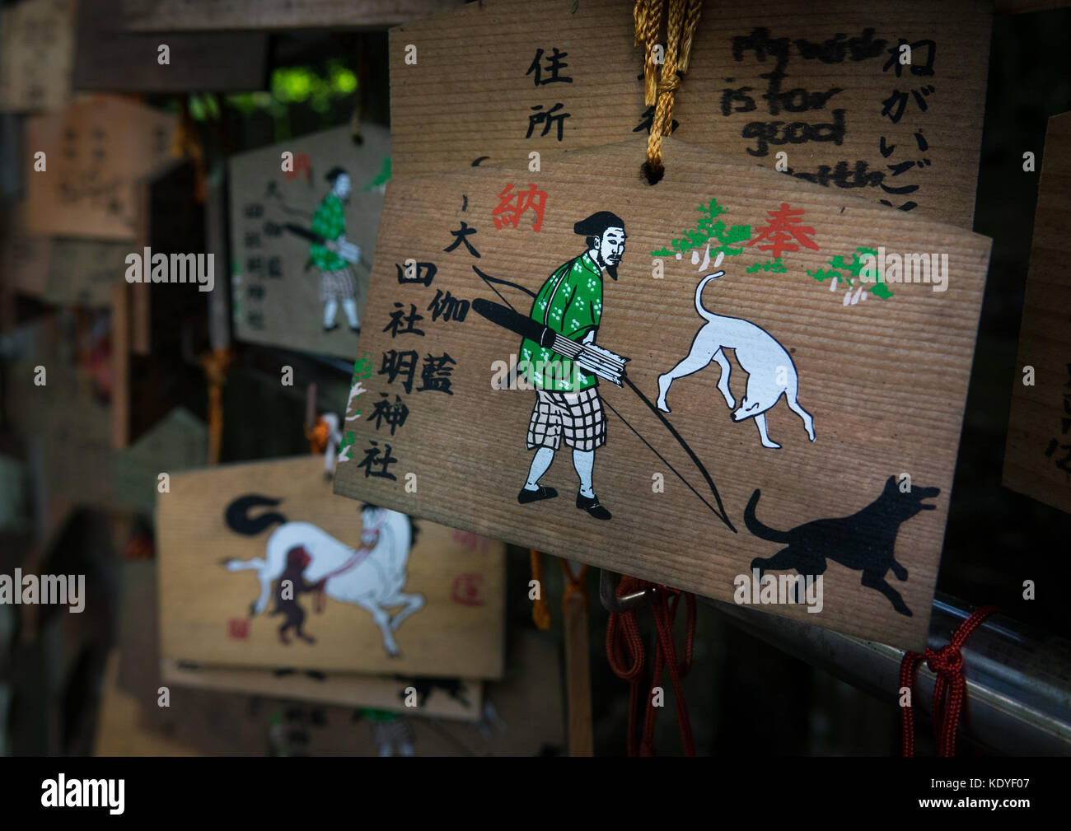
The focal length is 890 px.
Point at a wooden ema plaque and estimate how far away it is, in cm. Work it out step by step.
Position in the image: (673, 374)
Edges: (367, 315), (956, 432)
Apparent span = sqrt((956 - 367)^2 + (432 - 315)^2) = 601 px
Real span ≈ 14.0 cm
Distance = focal length * real span / apparent span = 890 * 14.0 / 601 = 20.7 cm
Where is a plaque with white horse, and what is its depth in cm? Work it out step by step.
Position in the image: (321, 580)
Edges: (161, 544), (502, 618)
Apparent span = sqrt((502 - 161)^2 + (618 - 544)^2) = 349 px
Real span ≈ 13.5 cm
Distance = focal length * real span / apparent span = 890 * 13.5 / 349 = 34.4 cm
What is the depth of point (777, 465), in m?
0.201
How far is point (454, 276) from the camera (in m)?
0.229
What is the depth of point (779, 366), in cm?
20.0
